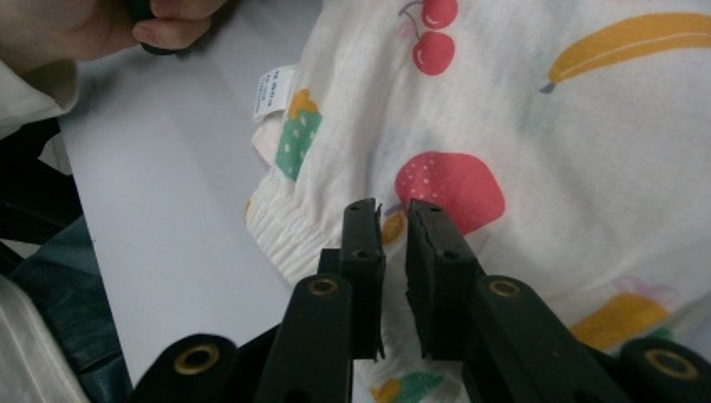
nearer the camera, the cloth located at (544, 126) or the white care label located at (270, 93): The cloth.
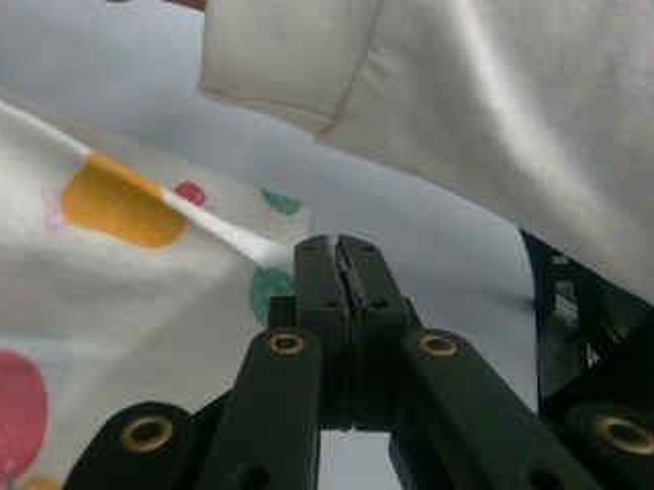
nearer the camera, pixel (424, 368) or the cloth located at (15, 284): Pixel (424, 368).
